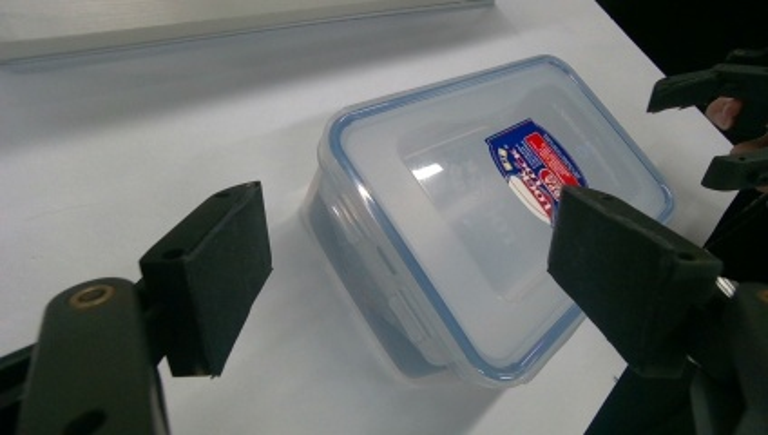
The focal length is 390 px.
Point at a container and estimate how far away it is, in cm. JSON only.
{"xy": [480, 218], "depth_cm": 15.9}
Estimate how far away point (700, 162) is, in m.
0.435
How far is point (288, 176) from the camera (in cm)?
21.3
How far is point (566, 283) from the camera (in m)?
0.100
